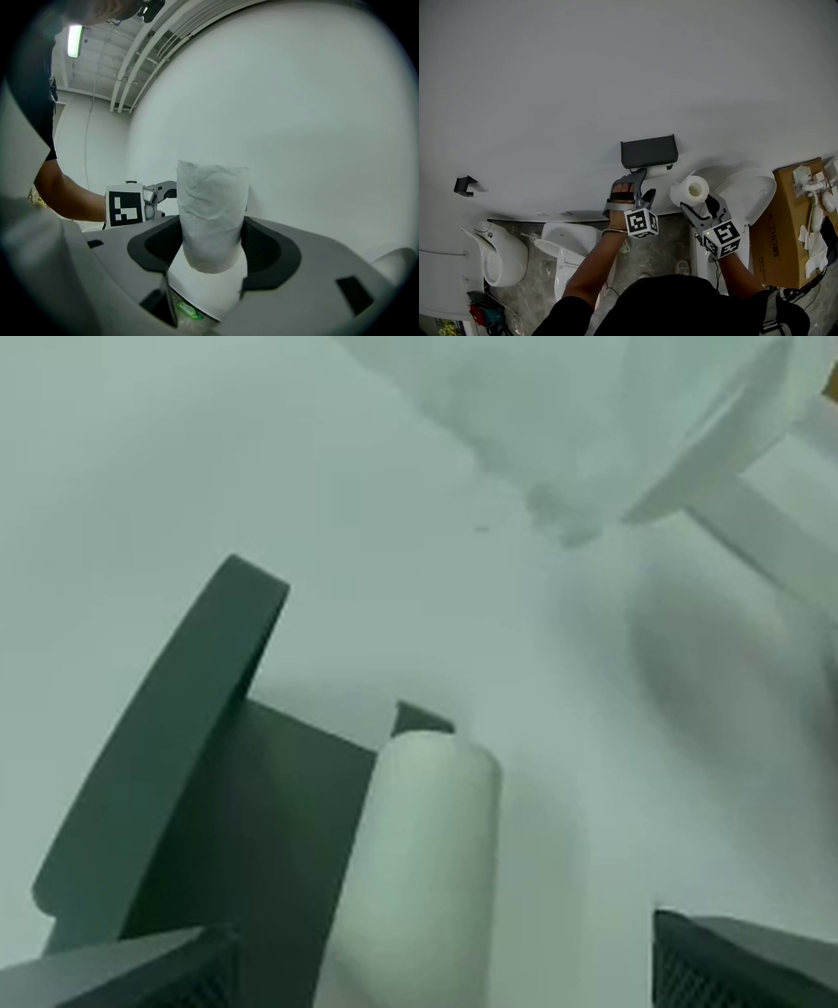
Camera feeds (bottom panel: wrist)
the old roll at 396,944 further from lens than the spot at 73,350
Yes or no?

No.

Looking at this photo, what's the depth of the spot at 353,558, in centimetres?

Approximately 29.1 cm.

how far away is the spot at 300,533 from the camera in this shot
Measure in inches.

Approximately 11.2 in.

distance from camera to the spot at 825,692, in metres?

Approximately 0.415 m.

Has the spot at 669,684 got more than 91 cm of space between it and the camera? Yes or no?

No.

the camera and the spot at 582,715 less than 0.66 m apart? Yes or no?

Yes.

